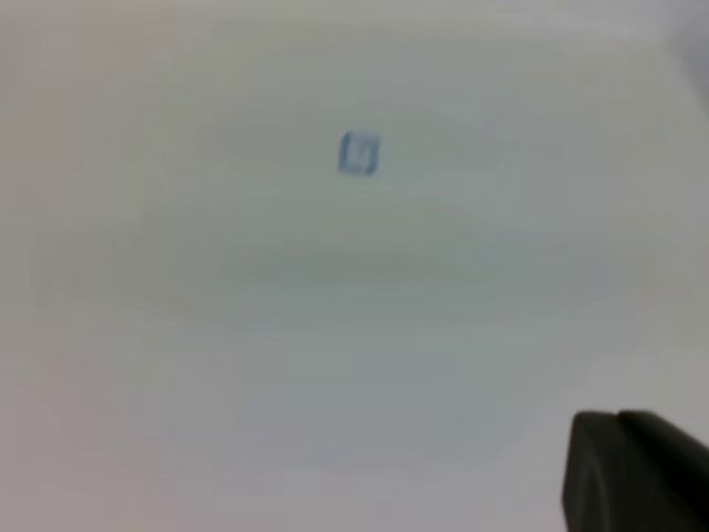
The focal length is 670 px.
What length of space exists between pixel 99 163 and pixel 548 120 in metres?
0.353

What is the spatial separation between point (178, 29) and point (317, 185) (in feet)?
0.591

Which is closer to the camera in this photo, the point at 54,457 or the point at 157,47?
the point at 54,457

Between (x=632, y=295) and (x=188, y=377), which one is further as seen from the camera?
(x=632, y=295)

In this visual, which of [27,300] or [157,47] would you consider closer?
[27,300]

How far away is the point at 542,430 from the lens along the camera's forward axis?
1.356ft

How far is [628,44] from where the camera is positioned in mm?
634

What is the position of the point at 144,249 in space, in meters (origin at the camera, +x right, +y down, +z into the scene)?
(-0.125, -0.022, 0.425)

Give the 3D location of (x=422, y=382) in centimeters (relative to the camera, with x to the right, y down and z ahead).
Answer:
(4.8, 5.9, 41.0)

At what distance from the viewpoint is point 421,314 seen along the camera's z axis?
1.425 feet

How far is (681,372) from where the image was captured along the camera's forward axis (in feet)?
1.505

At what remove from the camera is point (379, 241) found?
0.457 metres

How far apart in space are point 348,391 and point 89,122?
26.6cm

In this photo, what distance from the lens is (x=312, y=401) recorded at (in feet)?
1.268

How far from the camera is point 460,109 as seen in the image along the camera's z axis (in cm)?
54.1

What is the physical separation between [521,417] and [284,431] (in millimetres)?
147

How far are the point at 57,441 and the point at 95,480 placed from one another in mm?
30

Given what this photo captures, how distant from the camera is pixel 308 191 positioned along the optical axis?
1.541 ft

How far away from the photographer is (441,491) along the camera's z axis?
378 mm

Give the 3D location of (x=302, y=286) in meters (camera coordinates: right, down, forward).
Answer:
(-0.025, 0.001, 0.426)

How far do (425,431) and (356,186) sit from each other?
181mm
